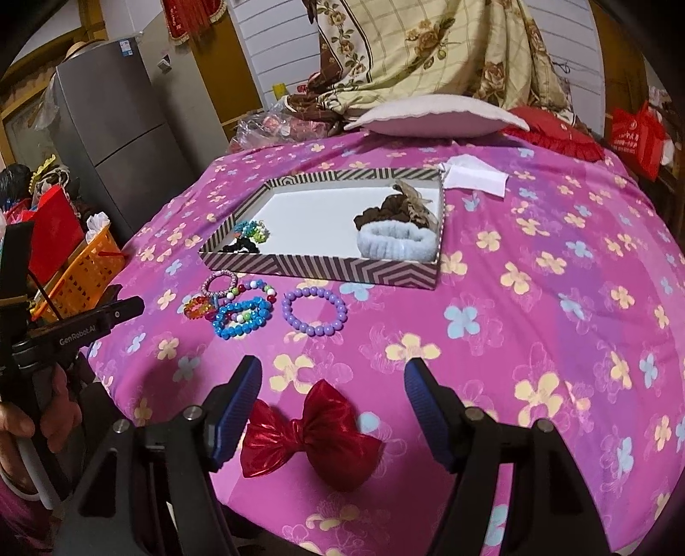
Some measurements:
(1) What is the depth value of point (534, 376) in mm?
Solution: 161
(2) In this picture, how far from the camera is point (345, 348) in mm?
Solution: 236
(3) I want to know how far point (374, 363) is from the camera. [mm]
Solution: 219
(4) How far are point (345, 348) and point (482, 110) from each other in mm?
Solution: 579
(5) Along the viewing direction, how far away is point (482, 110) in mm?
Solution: 401
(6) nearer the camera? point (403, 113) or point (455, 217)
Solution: point (455, 217)
